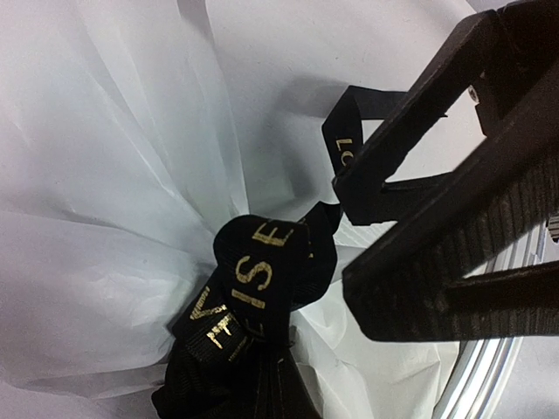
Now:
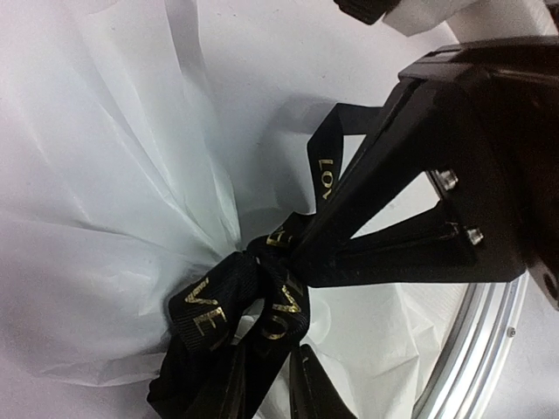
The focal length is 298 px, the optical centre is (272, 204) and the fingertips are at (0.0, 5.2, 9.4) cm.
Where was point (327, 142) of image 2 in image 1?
[345, 124]
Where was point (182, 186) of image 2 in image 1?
[184, 171]
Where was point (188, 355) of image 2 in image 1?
[197, 367]
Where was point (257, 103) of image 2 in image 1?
[267, 83]
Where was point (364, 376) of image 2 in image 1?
[383, 382]
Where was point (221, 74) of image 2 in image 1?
[229, 51]
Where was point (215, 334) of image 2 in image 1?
[232, 343]
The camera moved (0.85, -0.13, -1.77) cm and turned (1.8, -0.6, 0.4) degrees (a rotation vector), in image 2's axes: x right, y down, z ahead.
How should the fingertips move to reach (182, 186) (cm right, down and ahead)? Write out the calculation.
In image 1: (184, 171)
Lens distortion: small
Corrected for the turn = (184, 171) rotated by (-1.8, 0.6, -0.4) degrees = (187, 181)
Shift in x = 187 - 182 = 5 px, too small to triangulate
Depth: about 16.7 cm
Right of the camera: about -5.2 cm
Down from the camera: about -1.0 cm
From the fingertips = (right, down, depth) - fingertips = (-5.2, -1.0, 16.7) - (0.0, 5.2, 9.4) = (-5.2, -6.2, 7.3) cm
Between the fingers? no
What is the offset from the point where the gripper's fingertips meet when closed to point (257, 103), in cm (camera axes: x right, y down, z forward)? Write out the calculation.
In image 1: (267, 83)
Lens distortion: small
Corrected for the turn = (267, 83) rotated by (-1.8, 0.6, -0.4) degrees = (269, 94)
Shift in x = 269 - 257 = 12 px
Pixels from centre = 269 - 272 = -3 px
Depth = (focal length * move right - pixels from centre * move ahead) / shift = (298 * 0.85 - (-3) * (-1.77)) / 12 = (253.3 - 5.31) / 12 = 247.99 / 12 = 20.7 cm
Right of the camera: about -1.1 cm
Down from the camera: about -7.3 cm
From the fingertips = (right, down, depth) - fingertips = (-1.1, -7.3, 20.7) - (0.0, 5.2, 9.4) = (-1.1, -12.5, 11.3) cm
Between the fingers? no
